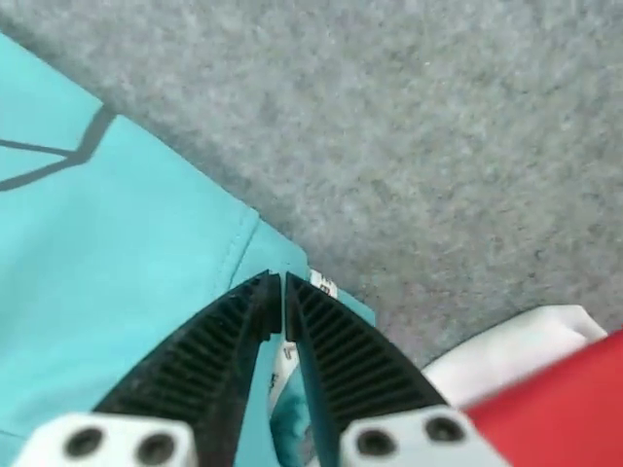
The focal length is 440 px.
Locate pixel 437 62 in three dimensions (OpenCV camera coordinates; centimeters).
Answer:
(3.6, -4.5, 12.1)

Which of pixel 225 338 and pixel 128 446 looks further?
pixel 225 338

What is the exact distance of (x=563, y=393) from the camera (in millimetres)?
129

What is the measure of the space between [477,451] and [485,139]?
3.48 inches

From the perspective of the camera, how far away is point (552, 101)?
0.126 m

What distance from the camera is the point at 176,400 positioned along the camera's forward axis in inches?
3.31

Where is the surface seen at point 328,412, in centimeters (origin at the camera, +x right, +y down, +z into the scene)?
(0.4, 3.5, 8.5)

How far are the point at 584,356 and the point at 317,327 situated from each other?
3.25 inches

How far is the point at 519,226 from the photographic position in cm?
14.0

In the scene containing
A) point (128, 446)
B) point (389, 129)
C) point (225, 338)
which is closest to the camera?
point (128, 446)

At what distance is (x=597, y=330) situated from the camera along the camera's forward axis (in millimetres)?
153

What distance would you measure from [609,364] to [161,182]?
136 mm

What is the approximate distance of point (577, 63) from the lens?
122 millimetres

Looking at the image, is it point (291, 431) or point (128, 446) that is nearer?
point (128, 446)

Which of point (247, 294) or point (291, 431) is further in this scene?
point (291, 431)

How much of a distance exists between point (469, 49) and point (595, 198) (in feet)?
0.205

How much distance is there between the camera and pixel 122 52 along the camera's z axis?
0.118m

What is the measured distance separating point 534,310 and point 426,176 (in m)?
0.058

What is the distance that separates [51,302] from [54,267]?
0.012 m

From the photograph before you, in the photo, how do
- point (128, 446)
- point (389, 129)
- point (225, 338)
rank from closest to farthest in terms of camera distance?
point (128, 446) < point (225, 338) < point (389, 129)

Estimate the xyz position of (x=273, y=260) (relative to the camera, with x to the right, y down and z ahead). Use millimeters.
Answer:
(-10, 10, 133)

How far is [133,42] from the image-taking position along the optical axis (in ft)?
0.383

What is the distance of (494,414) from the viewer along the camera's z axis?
13.6 centimetres
